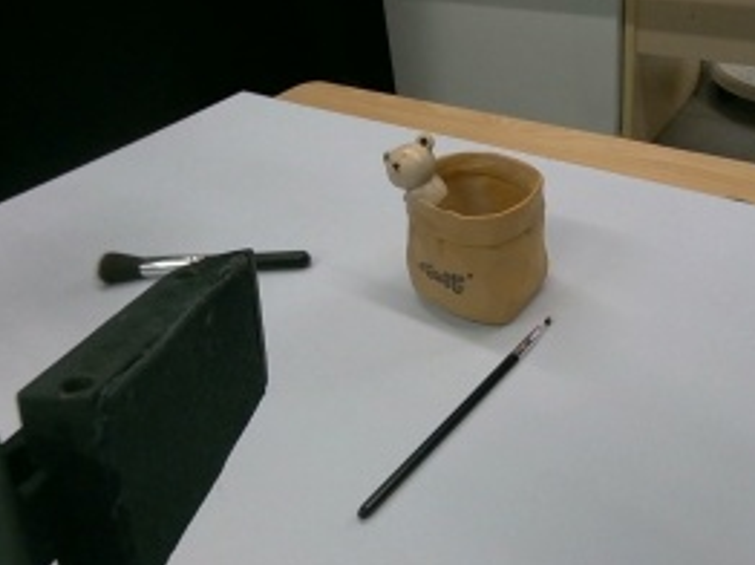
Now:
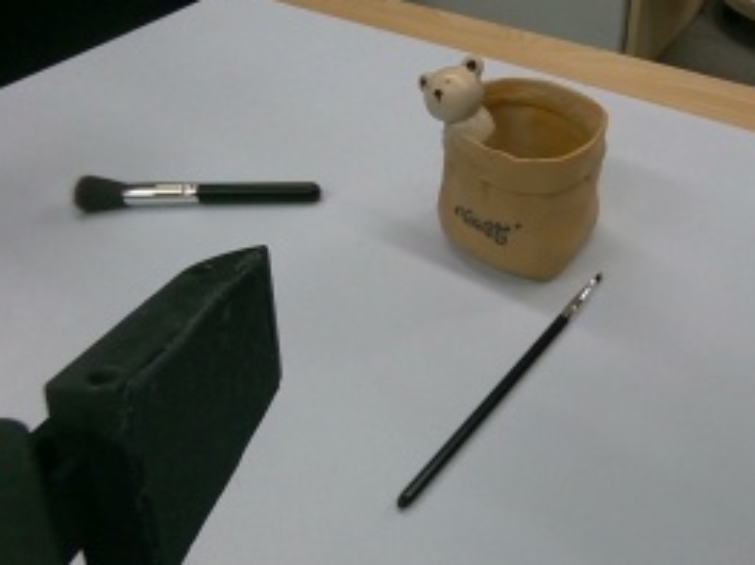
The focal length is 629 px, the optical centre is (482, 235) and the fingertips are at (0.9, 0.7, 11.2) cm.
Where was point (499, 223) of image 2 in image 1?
[455, 274]
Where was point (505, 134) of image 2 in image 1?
[464, 199]
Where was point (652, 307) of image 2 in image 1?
[596, 344]
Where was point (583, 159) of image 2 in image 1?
[522, 214]
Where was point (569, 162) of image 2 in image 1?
[508, 217]
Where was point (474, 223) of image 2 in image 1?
[434, 276]
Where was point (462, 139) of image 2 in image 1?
[419, 203]
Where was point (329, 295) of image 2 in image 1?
[312, 344]
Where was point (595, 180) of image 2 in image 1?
[538, 233]
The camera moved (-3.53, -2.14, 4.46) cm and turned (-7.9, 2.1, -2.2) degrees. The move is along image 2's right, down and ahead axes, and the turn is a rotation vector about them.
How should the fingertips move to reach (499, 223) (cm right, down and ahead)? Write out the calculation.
Same point in image 1: (455, 274)
Lens distortion: small
With the camera's turn undone = (455, 274) rotated by (7.9, -2.1, 2.2) degrees = (432, 186)
Shift in x = 432 − 499 = -67 px
Pixels from centre = 432 − 482 = -50 px
Depth = (focal length × move right − pixels from centre × move ahead) / shift = (629 × (-3.53) − (-50) × 4.46) / (-67) = (-2220.37 − (-223)) / (-67) = -1997.37 / (-67) = 29.8 cm
Right of the camera = (x − centre x) × depth / focal length = (499 − 482) × 29.8 / 629 = 0.8 cm
Down from the camera = (y − centre y) × depth / focal length = (223 − 235) × 29.8 / 629 = -0.6 cm
Offset = (right, down, depth) − fingertips = (0.8, -0.6, 29.8) − (0.9, 0.7, 11.2) = (-0.1, -1.3, 18.6) cm
Would closing now pinch that exact spot? no
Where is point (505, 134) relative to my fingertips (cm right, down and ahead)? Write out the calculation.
Same point in image 1: (464, 199)
Lens distortion: small
With the camera's turn undone = (464, 199) rotated by (7.9, -2.1, 2.2) degrees = (443, 109)
Shift in x = 443 − 505 = -62 px
Pixels from centre = 443 − 482 = -39 px
Depth = (focal length × move right − pixels from centre × move ahead) / shift = (629 × (-3.53) − (-39) × 4.46) / (-62) = (-2220.37 − (-173.94)) / (-62) = -2046.43 / (-62) = 33.0 cm
Right of the camera = (x − centre x) × depth / focal length = (505 − 482) × 33.0 / 629 = 1.2 cm
Down from the camera = (y − centre y) × depth / focal length = (134 − 235) × 33.0 / 629 = -5.3 cm
Offset = (right, down, depth) − fingertips = (1.2, -5.3, 33.0) − (0.9, 0.7, 11.2) = (0.3, -6.0, 21.8) cm
Would closing now pinch that exact spot? no
